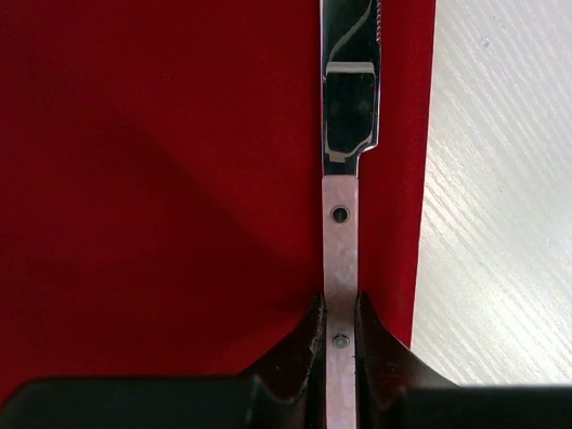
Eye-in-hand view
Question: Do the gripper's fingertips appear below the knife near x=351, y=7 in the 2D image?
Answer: yes

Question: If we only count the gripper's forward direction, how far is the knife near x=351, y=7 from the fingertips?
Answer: 48 mm

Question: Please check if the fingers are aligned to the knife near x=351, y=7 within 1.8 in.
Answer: no

